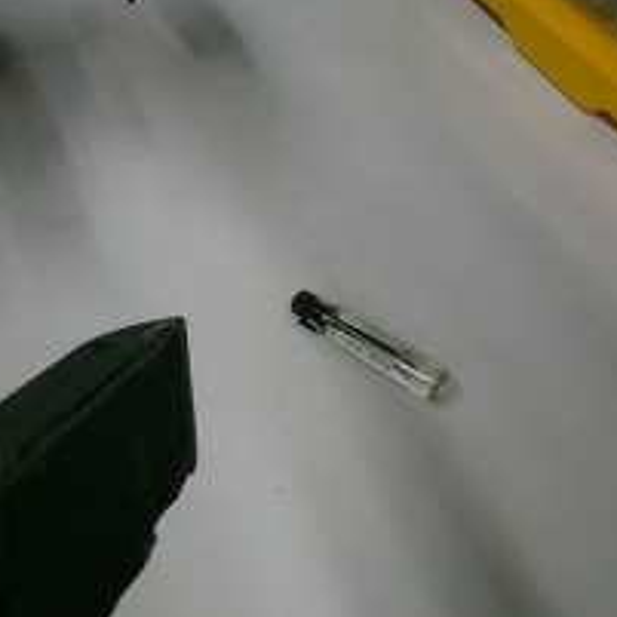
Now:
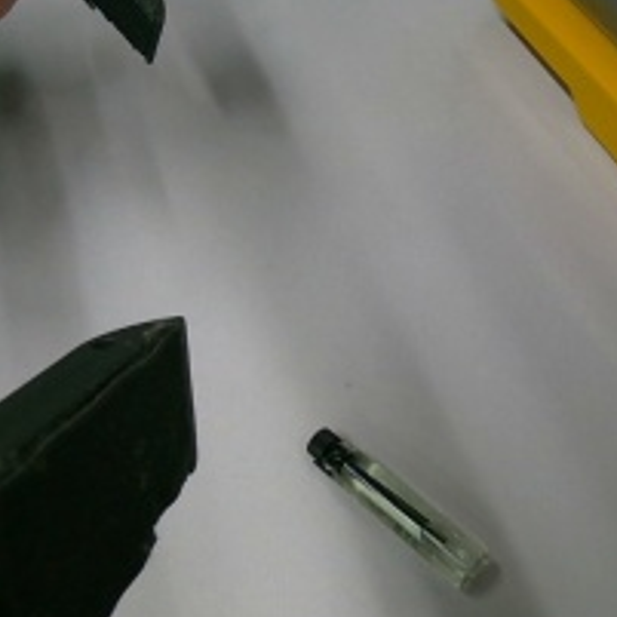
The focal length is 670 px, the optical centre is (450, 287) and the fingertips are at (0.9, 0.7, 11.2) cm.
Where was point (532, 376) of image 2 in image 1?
[483, 244]
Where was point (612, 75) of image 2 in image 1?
out of view
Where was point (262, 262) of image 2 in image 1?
[241, 175]
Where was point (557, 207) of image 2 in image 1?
[496, 115]
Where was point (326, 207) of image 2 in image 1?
[295, 129]
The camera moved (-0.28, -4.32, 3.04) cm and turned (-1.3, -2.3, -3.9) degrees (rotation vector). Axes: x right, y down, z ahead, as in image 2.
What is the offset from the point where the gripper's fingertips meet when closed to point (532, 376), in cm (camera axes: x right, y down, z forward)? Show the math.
In image 1: (483, 244)
Lens distortion: small
With the camera's turn undone = (483, 244) rotated by (1.3, 2.3, 3.9) degrees = (513, 232)
Shift in y = 232 − 376 = -144 px
Pixels from centre = 232 − 287 = -55 px
Depth = (focal length × move down − pixels from centre × move ahead) / shift = (670 × (-4.32) − (-55) × 3.04) / (-144) = (-2894.4 − (-167.2)) / (-144) = -2727.2 / (-144) = 18.9 cm
Right of the camera = (x − centre x) × depth / focal length = (532 − 450) × 18.9 / 670 = 2.3 cm
Down from the camera = (y − centre y) × depth / focal length = (376 − 287) × 18.9 / 670 = 2.5 cm
Offset = (right, down, depth) − fingertips = (2.3, 2.5, 18.9) − (0.9, 0.7, 11.2) = (1.4, 1.8, 7.7) cm
Would the fingertips close on that exact spot? no
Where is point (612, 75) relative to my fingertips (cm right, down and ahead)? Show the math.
In image 1: out of view, so can't triangulate
Depth ≈ 21.8 cm
Right of the camera = (x − centre x) × depth / focal length = (612 − 450) × 21.8 / 670 = 5.3 cm
Down from the camera = (y − centre y) × depth / focal length = (75 − 287) × 21.8 / 670 = -6.9 cm
Offset = (right, down, depth) − fingertips = (5.3, -6.9, 21.8) − (0.9, 0.7, 11.2) = (4.4, -7.6, 10.6) cm
Would the fingertips close on that exact spot? no
